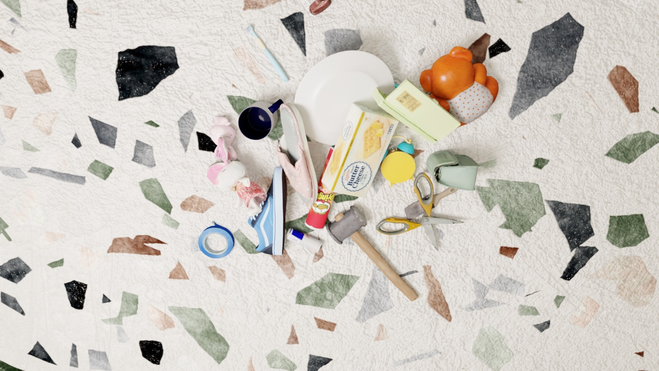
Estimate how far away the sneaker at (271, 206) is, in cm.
120.3
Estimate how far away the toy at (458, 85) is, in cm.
109.0
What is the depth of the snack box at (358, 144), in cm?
111.2
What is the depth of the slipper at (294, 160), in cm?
112.1
